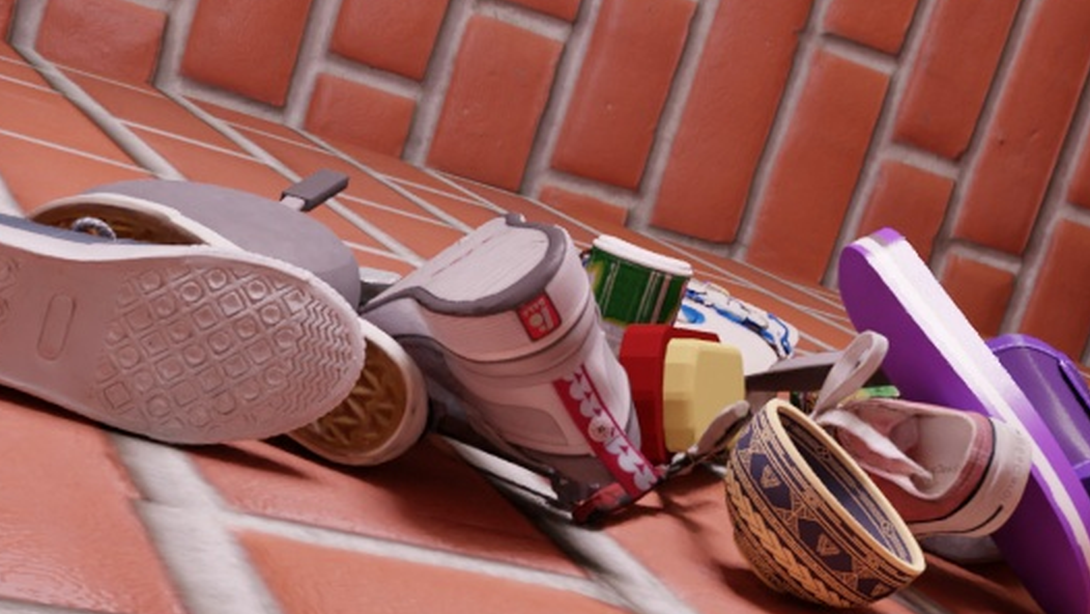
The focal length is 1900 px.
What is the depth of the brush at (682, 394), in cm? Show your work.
Edge pixels: (663, 325), (663, 465)
Physical size across the view: about 8.6 cm
Size in the image = 465 - 325 = 140 px
Distance from the camera = focal length * physical size / size in the image = 1900 * 8.6 / 140 = 116.7 cm
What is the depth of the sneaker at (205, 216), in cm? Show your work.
Edge pixels: (99, 187), (409, 451)
Physical size across the view: about 20.2 cm
Size in the image = sqrt((409 - 99)^2 + (451 - 187)^2) = 407 px
Distance from the camera = focal length * physical size / size in the image = 1900 * 20.2 / 407 = 94.3 cm
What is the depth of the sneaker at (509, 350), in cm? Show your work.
Edge pixels: (446, 247), (622, 508)
Physical size across the view: about 15.9 cm
Size in the image = sqrt((622 - 446)^2 + (508 - 247)^2) = 315 px
Distance from the camera = focal length * physical size / size in the image = 1900 * 15.9 / 315 = 95.9 cm
